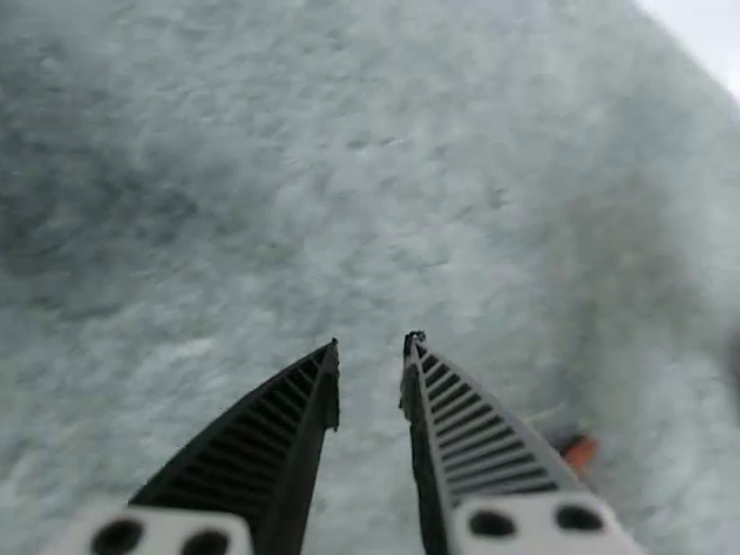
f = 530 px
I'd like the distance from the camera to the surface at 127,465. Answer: 16.5 centimetres
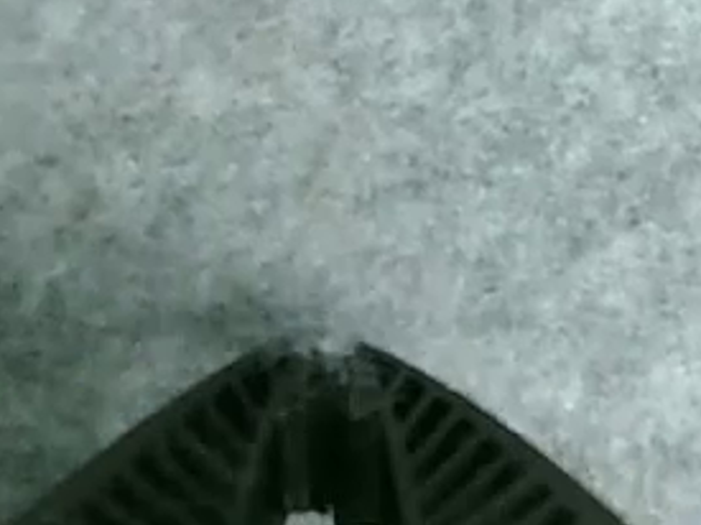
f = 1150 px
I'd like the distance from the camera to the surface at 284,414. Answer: 11.3 centimetres
